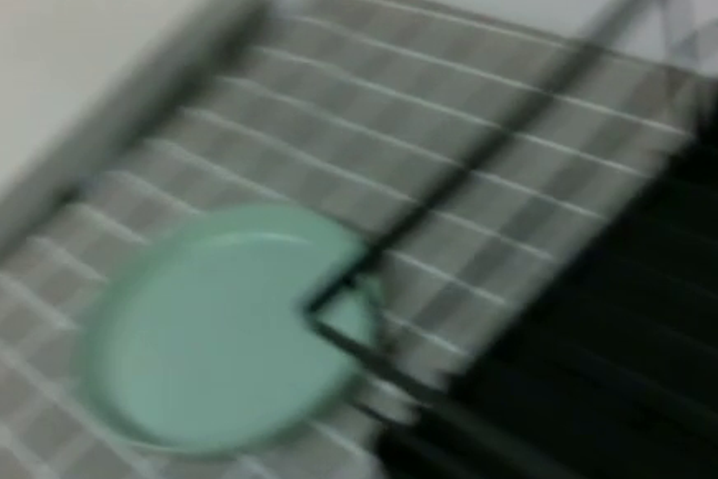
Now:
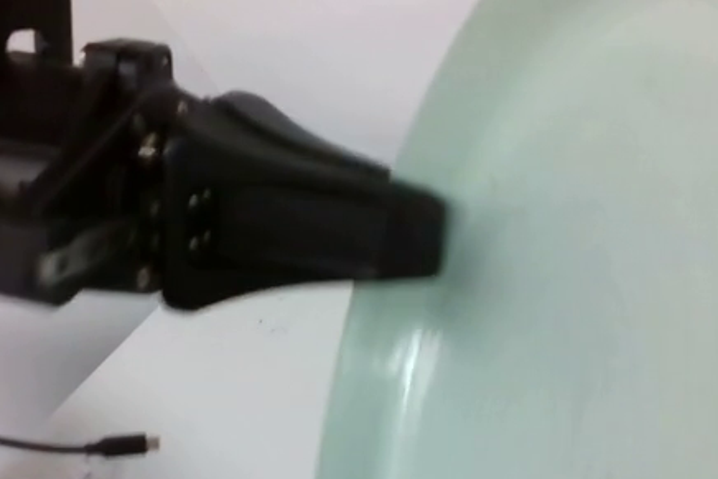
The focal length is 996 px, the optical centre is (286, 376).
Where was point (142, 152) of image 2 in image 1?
moved
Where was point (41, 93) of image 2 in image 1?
moved
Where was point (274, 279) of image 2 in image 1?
moved
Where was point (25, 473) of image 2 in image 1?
out of view
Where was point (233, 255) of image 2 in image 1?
moved
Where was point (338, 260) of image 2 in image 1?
moved
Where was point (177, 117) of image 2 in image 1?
moved
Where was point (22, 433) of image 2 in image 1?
out of view
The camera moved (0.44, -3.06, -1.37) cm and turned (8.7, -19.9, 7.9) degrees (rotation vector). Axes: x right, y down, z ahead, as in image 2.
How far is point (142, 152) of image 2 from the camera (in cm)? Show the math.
In image 1: it moved, so can't triangulate
Depth by eye ≈ 24.5 cm
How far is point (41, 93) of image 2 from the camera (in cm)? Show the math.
In image 1: it moved, so can't triangulate
Depth by eye ≈ 25.9 cm
